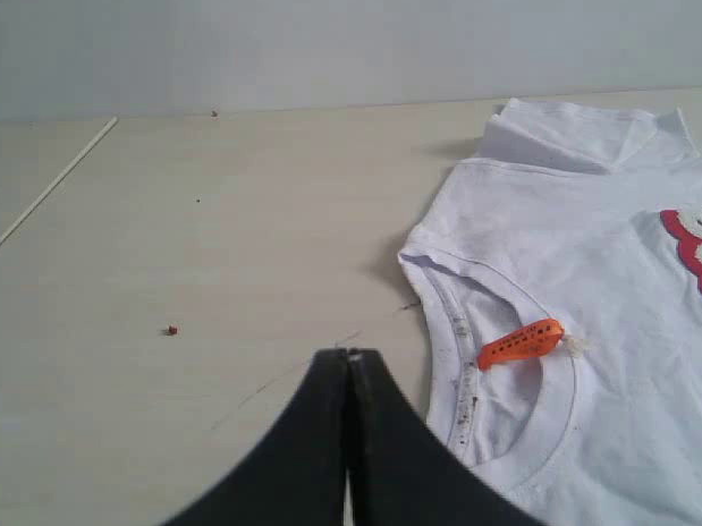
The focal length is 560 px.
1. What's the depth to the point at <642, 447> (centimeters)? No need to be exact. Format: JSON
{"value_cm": 29}
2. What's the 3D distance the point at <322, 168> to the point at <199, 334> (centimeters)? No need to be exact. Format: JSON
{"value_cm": 24}
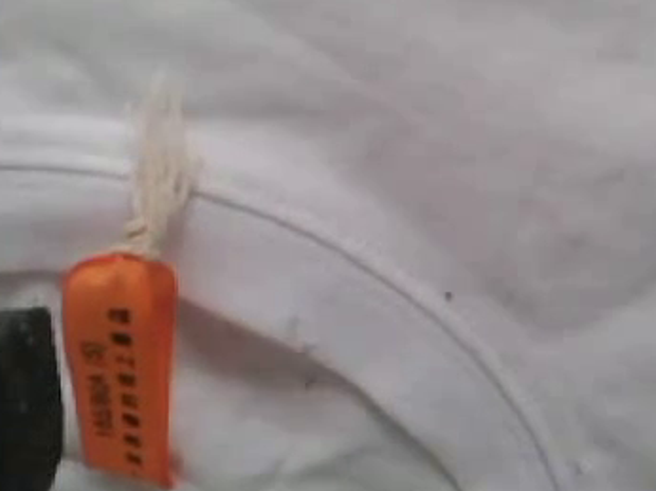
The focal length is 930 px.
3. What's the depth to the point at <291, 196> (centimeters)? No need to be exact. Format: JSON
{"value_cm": 16}
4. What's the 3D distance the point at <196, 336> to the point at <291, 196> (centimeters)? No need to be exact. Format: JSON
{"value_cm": 3}
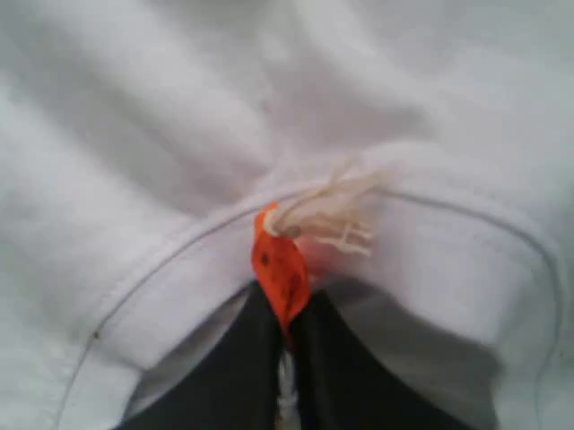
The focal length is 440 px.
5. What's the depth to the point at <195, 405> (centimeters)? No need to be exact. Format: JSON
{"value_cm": 6}
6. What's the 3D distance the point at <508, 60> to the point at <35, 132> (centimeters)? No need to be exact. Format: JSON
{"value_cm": 11}
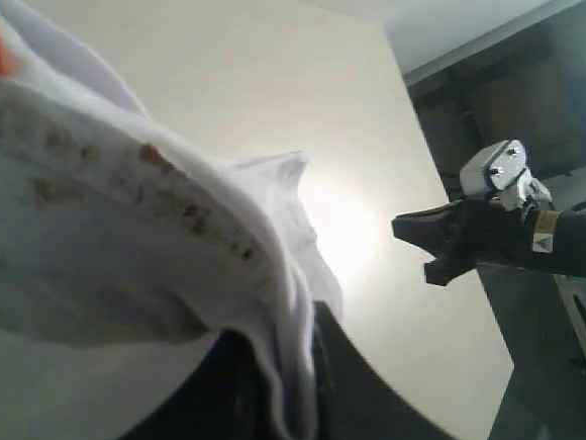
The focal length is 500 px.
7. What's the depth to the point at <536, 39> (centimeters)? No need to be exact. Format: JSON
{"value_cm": 289}
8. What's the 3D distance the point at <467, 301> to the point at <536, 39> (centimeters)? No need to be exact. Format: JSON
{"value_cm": 259}
